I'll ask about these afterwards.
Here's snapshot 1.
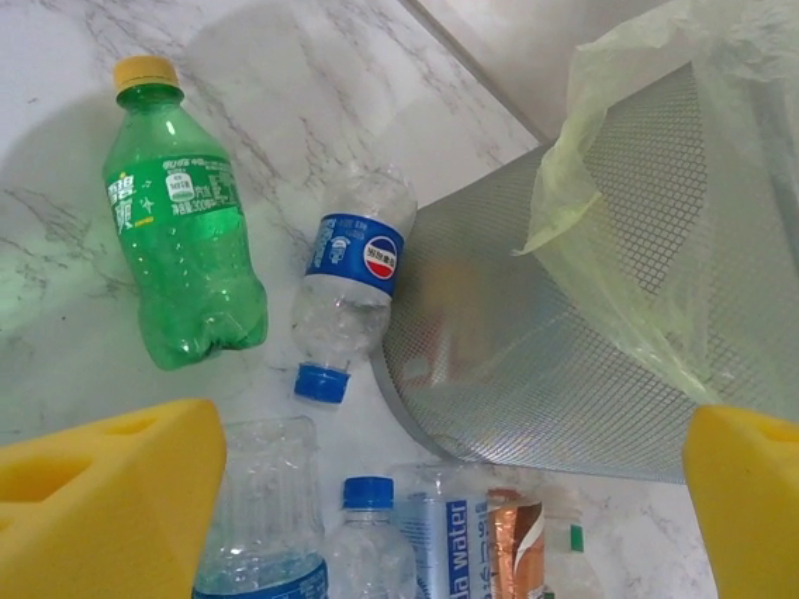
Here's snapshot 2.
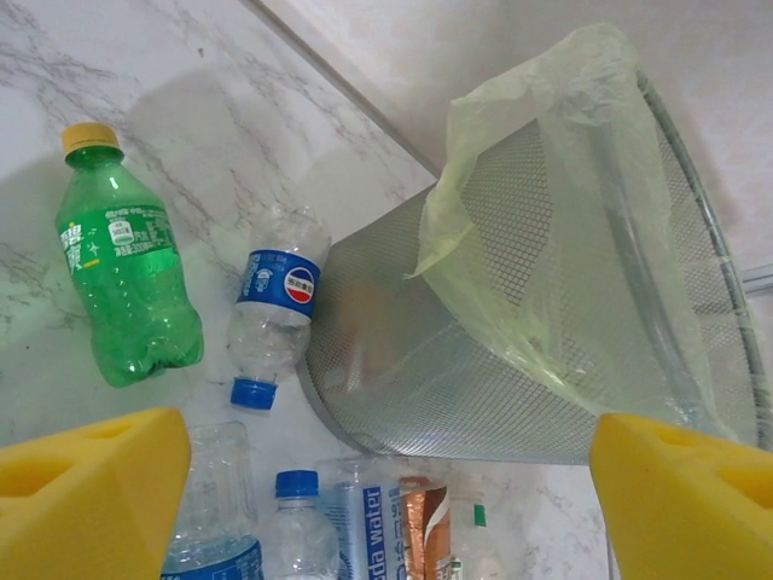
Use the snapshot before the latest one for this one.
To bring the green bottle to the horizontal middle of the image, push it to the right.
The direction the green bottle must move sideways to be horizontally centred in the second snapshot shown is right.
